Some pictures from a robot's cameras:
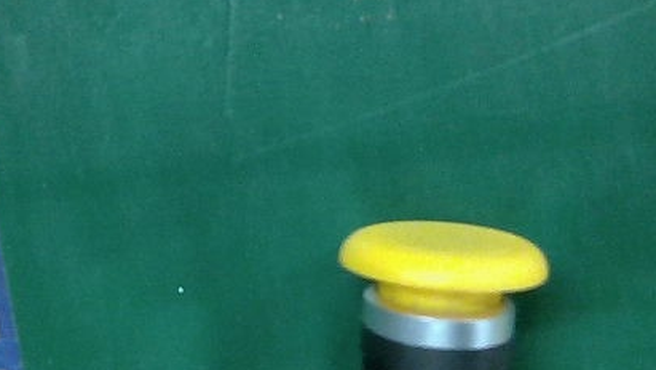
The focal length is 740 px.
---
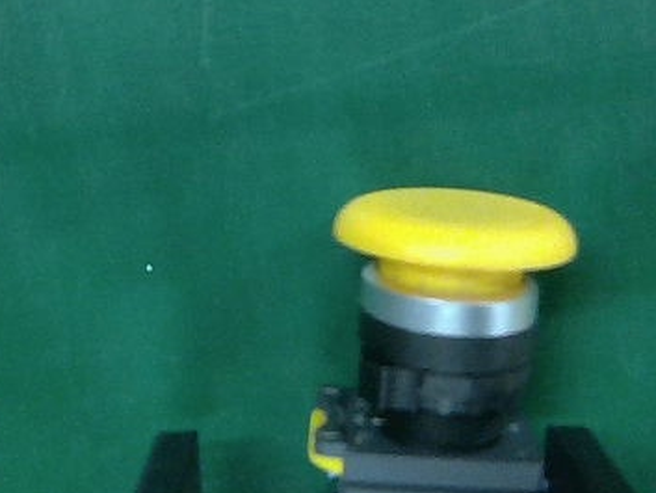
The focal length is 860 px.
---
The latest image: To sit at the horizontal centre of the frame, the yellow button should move left.
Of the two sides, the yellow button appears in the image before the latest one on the right.
